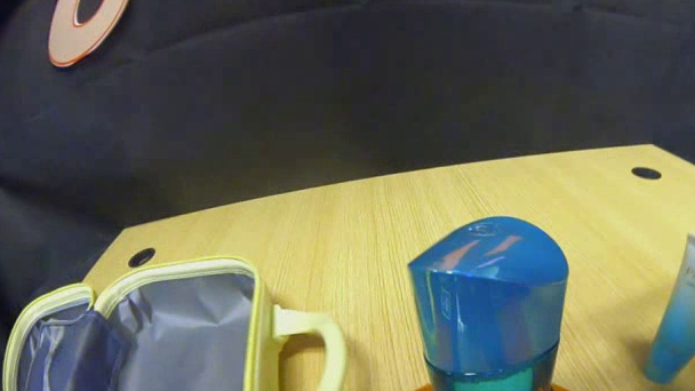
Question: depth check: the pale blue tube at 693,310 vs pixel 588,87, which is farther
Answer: Pixel 588,87.

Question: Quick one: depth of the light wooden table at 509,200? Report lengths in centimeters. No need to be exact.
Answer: Estimated at 48 centimeters.

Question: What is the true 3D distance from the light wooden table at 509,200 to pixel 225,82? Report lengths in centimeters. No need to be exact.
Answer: That's roughly 48 centimeters.

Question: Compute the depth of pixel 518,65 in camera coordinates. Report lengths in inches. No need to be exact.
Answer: Looks like 20 inches.

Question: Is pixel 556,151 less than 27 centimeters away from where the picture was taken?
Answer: no

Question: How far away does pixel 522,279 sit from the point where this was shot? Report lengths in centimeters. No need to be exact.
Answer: Close to 8 centimeters.

